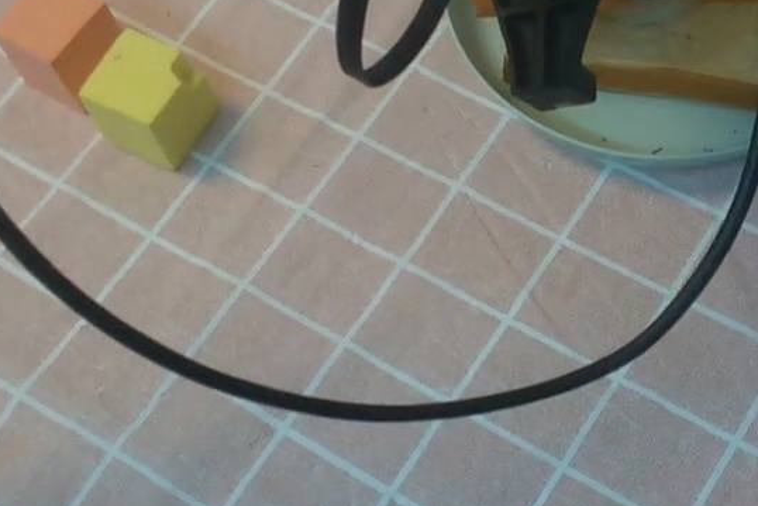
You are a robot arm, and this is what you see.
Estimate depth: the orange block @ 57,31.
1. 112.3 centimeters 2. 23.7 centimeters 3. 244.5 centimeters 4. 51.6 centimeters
4. 51.6 centimeters
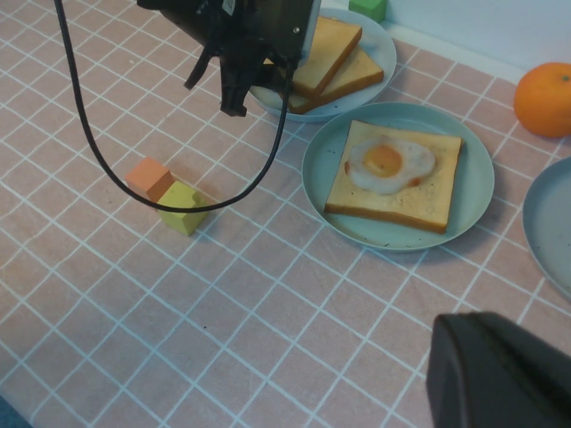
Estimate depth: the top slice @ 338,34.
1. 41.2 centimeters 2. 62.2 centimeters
2. 62.2 centimeters
